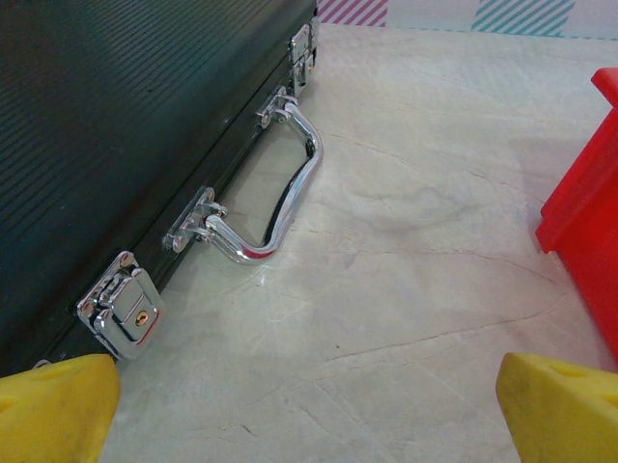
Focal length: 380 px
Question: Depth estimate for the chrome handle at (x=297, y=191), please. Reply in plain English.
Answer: The depth of the chrome handle at (x=297, y=191) is 21.0 centimeters.

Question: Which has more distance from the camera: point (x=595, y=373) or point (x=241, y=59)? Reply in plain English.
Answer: As for point (x=241, y=59) and point (x=595, y=373), the farther away is point (x=241, y=59).

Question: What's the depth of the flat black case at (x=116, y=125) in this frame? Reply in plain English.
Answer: The flat black case at (x=116, y=125) lies at roughly 15.2 centimeters from the camera.

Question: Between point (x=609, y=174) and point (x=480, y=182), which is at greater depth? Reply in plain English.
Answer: Between point (x=609, y=174) and point (x=480, y=182), the greater distance from the camera belongs to point (x=480, y=182).

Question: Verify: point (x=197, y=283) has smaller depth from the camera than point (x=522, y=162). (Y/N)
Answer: Y

